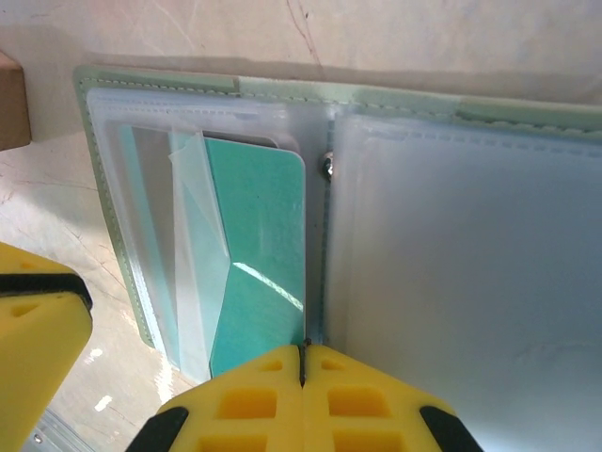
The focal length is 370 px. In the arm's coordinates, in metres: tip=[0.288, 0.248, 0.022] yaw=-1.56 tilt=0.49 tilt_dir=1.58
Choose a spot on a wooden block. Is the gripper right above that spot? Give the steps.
Wooden block: at (15, 132)
Where the gripper would land: (319, 341)
Error right in the image ≈ -0.116 m
Error up in the image ≈ 0.048 m
Image right, in the arm's axes = (cos(yaw), sin(yaw)) = (cos(-1.56), sin(-1.56)) = (0.011, -1.000)
Image up, in the arm's axes = (-sin(yaw), cos(yaw)) = (1.000, 0.011)
Move = error right * image right + error up * image up = -0.116 * (0.011, -1.000) + 0.048 * (1.000, 0.011) = (0.047, 0.117) m
Goal = tip + move = (0.288, 0.248) + (0.047, 0.117) = (0.335, 0.365) m
Length of the move = sqrt(0.047^2 + 0.117^2) = 0.126 m
Lined up (within 0.02 m)? 0.126 >= 0.02, so no
